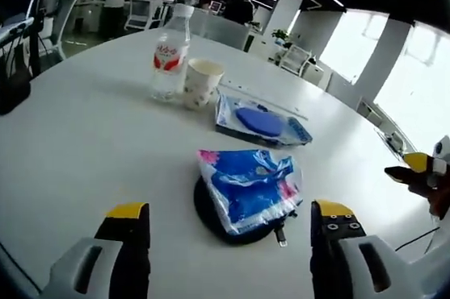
### Measuring horizontal pixel position from the image's left edge, is the bottle located at (172, 47) nearer to that edge than the small blue packet located at (253, 185)?
[A] yes [B] no
A

### If objects were handed over in order from the top of the image to the bottom, which of the paper cup or the small blue packet located at (253, 185) would be handed over last?
[A] the paper cup [B] the small blue packet
B

### Putting the small blue packet located at (253, 185) into the spot the bottle located at (172, 47) currently occupies means moving it which way in the image, left or right?
[A] right [B] left
B

